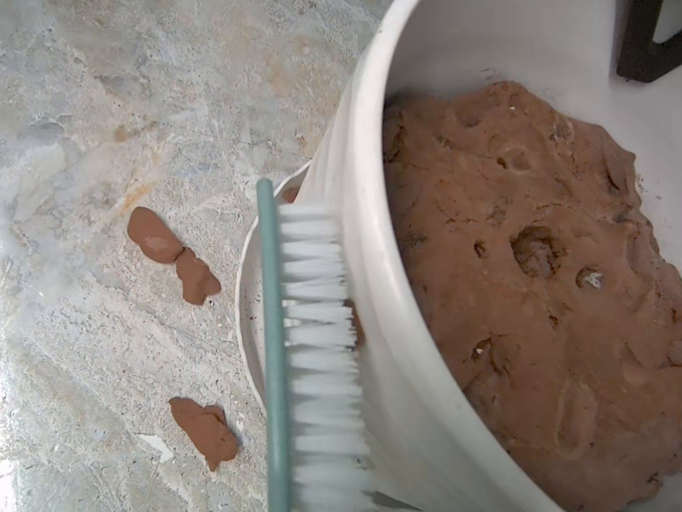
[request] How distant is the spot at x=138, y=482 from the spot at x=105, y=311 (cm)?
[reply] 9
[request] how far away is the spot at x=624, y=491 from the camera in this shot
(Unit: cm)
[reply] 16
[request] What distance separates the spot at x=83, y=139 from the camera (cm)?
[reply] 23
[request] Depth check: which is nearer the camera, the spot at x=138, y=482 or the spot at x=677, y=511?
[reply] spot at x=677, y=511
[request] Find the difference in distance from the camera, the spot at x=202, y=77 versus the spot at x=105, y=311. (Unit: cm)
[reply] 5
